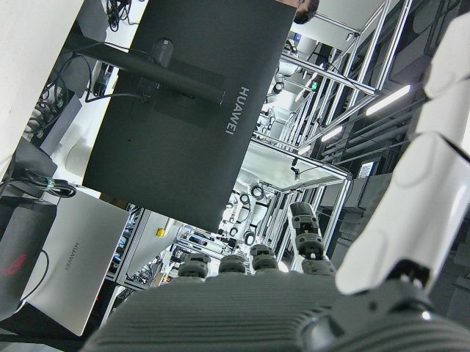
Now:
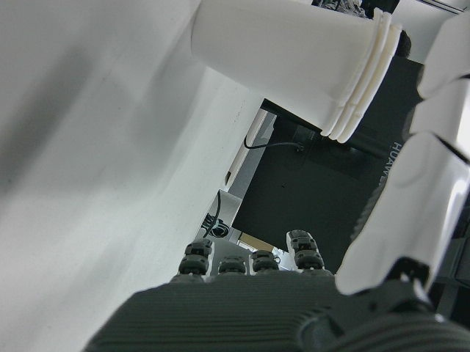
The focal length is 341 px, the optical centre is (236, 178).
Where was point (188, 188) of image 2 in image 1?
out of view
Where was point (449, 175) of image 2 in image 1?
moved
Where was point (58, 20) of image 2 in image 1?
out of view
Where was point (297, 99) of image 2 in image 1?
out of view
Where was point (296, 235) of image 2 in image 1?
moved
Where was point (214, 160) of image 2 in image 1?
out of view
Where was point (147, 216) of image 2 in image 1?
out of view
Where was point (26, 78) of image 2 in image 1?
out of view
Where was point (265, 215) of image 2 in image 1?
[114, 171]
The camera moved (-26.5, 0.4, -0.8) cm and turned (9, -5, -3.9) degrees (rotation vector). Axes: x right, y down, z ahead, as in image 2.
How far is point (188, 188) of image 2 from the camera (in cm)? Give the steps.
Same point in image 1: out of view, so can't triangulate
Depth: about 37.8 cm
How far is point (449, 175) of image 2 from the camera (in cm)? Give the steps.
Same point in image 1: it moved, so can't triangulate
Depth: about 8.2 cm
